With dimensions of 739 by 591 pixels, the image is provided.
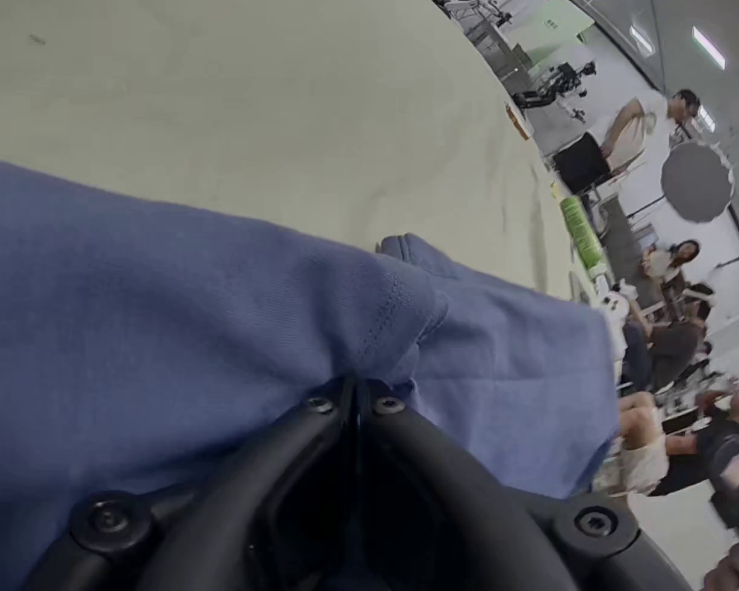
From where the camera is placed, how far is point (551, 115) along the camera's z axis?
3908 mm

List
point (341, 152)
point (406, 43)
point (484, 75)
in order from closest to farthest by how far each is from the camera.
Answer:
1. point (341, 152)
2. point (406, 43)
3. point (484, 75)

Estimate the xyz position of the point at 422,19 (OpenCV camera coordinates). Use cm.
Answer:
(11.1, -52.7, 50.6)

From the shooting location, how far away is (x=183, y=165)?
7.6cm

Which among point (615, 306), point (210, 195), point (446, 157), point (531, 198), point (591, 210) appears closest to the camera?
point (210, 195)

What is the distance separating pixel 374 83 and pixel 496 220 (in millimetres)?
165

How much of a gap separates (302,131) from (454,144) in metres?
0.198

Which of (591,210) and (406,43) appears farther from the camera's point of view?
(591,210)

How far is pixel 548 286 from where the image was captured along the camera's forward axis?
344 millimetres

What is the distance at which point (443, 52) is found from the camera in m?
0.473

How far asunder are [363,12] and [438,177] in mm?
226

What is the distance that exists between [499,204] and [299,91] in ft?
0.784

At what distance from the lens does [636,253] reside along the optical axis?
2652 mm

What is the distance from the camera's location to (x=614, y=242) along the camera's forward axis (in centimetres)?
279.1

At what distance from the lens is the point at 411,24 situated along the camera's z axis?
41.3cm

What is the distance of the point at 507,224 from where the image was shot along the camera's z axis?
1.042ft

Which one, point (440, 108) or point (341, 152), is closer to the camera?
point (341, 152)

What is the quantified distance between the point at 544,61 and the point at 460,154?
542.1 centimetres

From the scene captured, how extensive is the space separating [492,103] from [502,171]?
31.0 centimetres

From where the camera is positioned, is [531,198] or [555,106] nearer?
[531,198]

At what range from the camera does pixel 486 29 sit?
12.741 ft

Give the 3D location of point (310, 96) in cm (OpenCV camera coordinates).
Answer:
(-3.2, -10.8, 16.2)

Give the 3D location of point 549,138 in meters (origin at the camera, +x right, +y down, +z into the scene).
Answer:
(2.588, -2.110, 4.046)
